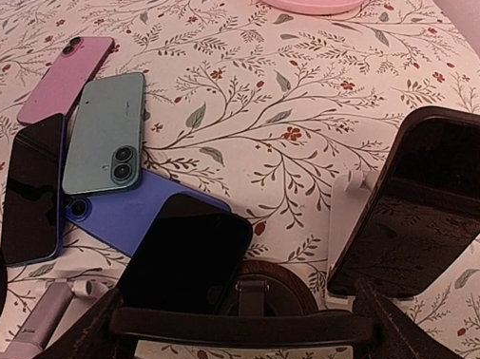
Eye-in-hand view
### How far would my fingertips travel in a straight line to get to the glossy black slab phone at pixel column 184, row 264 in cm?
12.6 cm

### Is the blue phone at pixel column 117, row 218 at a distance of less than 28 cm from the tips of the gripper fingers?
yes

### left or right of the gripper, the teal phone at pixel column 105, row 150?
left

### Along the approach direction, how far must the gripper still advance to reach the teal phone at pixel column 105, row 150 in cm?
17.4 cm

